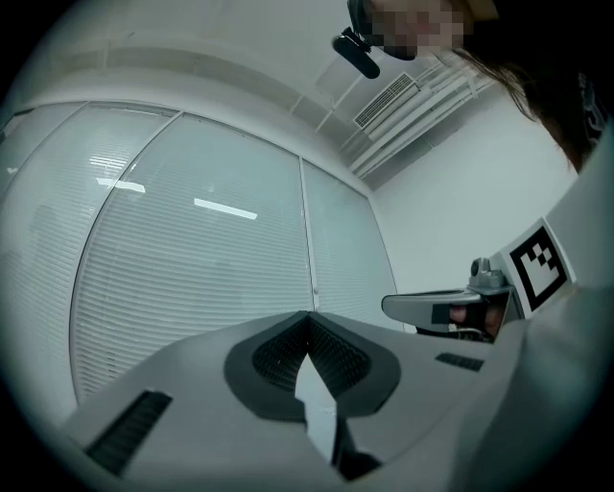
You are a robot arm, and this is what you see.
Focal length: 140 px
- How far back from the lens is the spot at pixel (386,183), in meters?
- It's 1.942 m away.
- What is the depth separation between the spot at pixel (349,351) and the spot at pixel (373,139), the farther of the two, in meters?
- It's 1.553 m farther away.
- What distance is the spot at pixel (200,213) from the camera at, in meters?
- Roughly 0.556 m from the viewpoint.
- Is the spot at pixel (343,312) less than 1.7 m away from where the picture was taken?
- yes
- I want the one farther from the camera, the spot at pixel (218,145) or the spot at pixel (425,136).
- The spot at pixel (425,136) lies farther out.
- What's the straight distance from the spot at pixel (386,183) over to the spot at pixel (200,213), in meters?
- roughly 2.317 m
